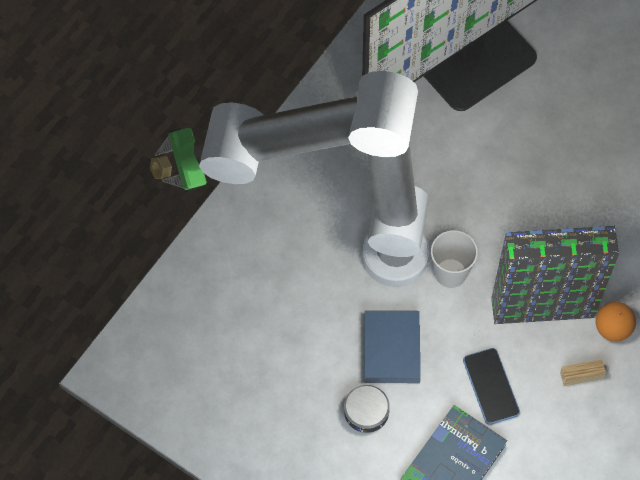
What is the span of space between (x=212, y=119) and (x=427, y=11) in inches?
19.67

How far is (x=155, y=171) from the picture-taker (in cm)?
298.7

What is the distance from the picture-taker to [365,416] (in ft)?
9.793

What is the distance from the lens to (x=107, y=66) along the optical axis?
437.2 cm

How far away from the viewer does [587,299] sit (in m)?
3.008

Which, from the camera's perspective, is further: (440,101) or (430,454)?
(440,101)

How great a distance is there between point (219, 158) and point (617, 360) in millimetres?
887

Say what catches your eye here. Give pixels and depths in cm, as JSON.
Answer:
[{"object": "block", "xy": [582, 372], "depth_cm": 301.7}, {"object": "can", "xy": [366, 408], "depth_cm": 299.1}]

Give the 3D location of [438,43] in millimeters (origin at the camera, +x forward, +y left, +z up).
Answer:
(3150, -231, 383)

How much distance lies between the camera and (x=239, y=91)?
14.225 feet

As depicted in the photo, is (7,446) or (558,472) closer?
(558,472)

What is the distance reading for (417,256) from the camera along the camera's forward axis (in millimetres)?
3118

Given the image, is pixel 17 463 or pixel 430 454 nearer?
pixel 430 454

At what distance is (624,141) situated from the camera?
128.20 inches

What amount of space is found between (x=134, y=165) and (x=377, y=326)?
137.2 cm

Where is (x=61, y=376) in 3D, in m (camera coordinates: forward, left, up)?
(4.005, 0.641, -0.338)

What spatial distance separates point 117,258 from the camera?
4.136 meters

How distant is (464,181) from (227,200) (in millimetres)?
474
